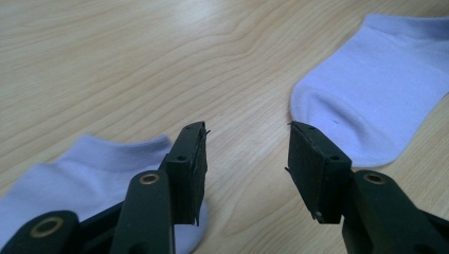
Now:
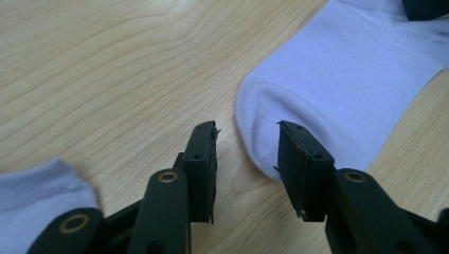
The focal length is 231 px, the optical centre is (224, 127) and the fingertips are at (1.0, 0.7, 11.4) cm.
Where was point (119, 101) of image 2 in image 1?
[198, 98]
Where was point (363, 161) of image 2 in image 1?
[394, 152]
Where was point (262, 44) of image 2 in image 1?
[307, 60]
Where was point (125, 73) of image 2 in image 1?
[201, 77]
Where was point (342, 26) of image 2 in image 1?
[373, 47]
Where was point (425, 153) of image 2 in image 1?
[446, 150]
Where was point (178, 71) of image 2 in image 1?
[242, 77]
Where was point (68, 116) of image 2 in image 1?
[160, 108]
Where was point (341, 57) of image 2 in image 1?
[373, 72]
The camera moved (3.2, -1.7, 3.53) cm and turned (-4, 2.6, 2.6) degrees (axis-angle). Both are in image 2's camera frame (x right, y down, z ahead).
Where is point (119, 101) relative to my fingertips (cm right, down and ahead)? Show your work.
Same point in image 1: (198, 98)
Lens distortion: small
Corrected for the turn = (198, 98) rotated by (4, -2.6, -2.6) degrees = (185, 83)
Parallax in x = 185 − 119 = 66 px
Pixels from centre = 185 − 224 = -39 px
Depth = (focal length × move right − pixels from centre × move ahead) / parallax = (231 × 3.2 − (-39) × 3.53) / 66 = (739.2 − (-137.67)) / 66 = 876.87 / 66 = 13.3 cm
Right of the camera = (x − centre x) × depth / focal length = (119 − 224) × 13.3 / 231 = -6.0 cm
Down from the camera = (y − centre y) × depth / focal length = (101 − 127) × 13.3 / 231 = -1.5 cm
Offset = (right, down, depth) − fingertips = (-6.0, -1.5, 13.3) − (1.0, 0.7, 11.4) = (-7.0, -2.2, 1.9) cm
If I closed now, would that point be between the fingertips? no
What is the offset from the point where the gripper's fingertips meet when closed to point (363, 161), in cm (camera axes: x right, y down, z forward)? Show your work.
Same point in image 1: (394, 152)
Lens distortion: small
Corrected for the turn = (394, 152) rotated by (4, -2.6, -2.6) degrees = (378, 128)
Parallax in y = 128 − 161 = -33 px
Pixels from centre = 128 − 127 = 1 px
Depth = (focal length × move down − pixels from centre × move ahead) / parallax = (231 × (-1.7) − 1 × 3.53) / (-33) = (-392.7 − 3.53) / (-33) = -396.23 / (-33) = 12.0 cm
Right of the camera = (x − centre x) × depth / focal length = (363 − 224) × 12.0 / 231 = 7.2 cm
Down from the camera = (y − centre y) × depth / focal length = (161 − 127) × 12.0 / 231 = 1.8 cm
Offset = (right, down, depth) − fingertips = (7.2, 1.8, 12.0) − (1.0, 0.7, 11.4) = (6.2, 1.1, 0.6) cm
If I closed now, would that point be between the fingertips? no
